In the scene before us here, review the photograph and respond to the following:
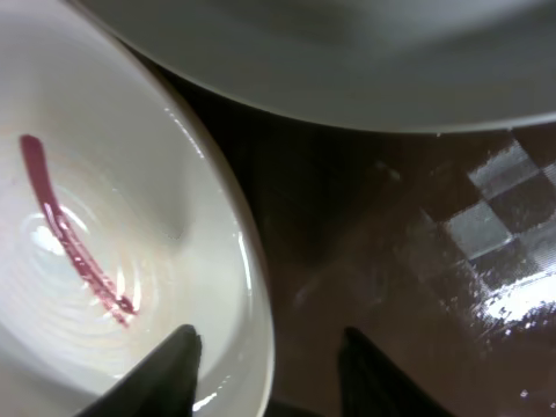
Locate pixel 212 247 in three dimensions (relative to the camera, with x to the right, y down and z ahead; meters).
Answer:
(-0.020, 0.012, 0.115)

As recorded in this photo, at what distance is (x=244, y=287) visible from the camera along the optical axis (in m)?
0.117

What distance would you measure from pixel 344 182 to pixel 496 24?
4.8 cm

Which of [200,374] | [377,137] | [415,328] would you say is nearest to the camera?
[377,137]

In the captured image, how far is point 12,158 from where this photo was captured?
127mm

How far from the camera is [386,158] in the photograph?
0.097 metres

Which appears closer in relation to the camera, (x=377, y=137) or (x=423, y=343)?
(x=377, y=137)

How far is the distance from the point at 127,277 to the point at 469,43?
0.401 feet

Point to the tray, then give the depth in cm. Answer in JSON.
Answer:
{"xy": [455, 266], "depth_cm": 10.4}

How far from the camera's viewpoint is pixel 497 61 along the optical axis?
7.3 cm

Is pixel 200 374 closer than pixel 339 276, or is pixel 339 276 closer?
pixel 339 276

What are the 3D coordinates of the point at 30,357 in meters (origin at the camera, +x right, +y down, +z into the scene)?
(-0.116, 0.070, 0.171)

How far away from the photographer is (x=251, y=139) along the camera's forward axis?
0.106m

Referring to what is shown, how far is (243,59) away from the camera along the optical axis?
0.273ft

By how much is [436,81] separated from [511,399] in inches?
4.03

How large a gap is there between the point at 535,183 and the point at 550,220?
0.034 feet

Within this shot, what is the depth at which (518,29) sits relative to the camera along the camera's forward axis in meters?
0.072

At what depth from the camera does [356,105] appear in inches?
3.04
